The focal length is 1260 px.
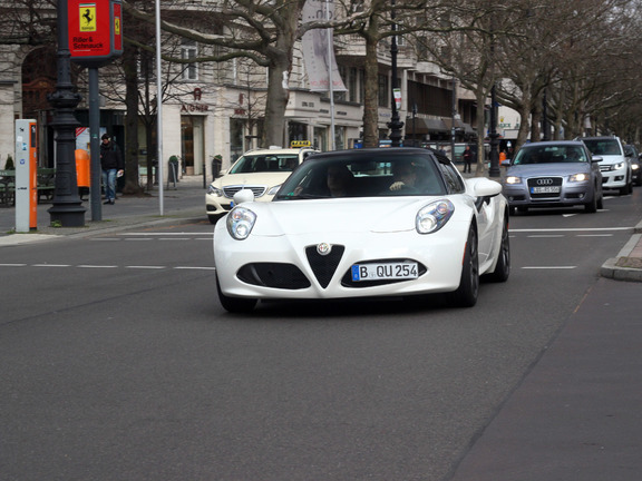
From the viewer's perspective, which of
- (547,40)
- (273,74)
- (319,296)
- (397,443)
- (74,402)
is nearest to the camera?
(397,443)

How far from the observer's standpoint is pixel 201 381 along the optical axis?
7.18 meters

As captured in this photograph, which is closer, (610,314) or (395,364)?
(395,364)

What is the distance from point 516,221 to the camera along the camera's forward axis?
23736 mm

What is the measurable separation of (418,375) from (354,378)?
37 cm

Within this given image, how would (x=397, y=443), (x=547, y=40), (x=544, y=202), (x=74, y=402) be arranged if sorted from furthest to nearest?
(x=547, y=40) → (x=544, y=202) → (x=74, y=402) → (x=397, y=443)

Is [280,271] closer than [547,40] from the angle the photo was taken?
Yes

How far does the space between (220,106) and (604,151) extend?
1086 inches

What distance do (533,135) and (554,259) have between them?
6207 cm

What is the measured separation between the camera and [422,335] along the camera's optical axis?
8.80 meters

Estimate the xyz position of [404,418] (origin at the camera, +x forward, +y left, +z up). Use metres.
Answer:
(6.08, -0.40, -0.85)

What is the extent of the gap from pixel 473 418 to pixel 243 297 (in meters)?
4.08

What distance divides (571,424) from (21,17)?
3125cm

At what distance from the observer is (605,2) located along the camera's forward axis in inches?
2395

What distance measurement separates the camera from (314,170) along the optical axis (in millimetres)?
11023

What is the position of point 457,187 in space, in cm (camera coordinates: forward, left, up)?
(1107, -119, 46)

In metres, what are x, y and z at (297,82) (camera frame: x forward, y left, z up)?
(67.55, 1.28, 8.43)

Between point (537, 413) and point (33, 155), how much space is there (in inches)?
692

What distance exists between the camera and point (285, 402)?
6510 mm

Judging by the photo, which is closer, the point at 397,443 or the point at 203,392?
the point at 397,443

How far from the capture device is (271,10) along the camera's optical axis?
108 feet

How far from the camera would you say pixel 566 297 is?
1102 cm

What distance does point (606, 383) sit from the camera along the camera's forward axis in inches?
271
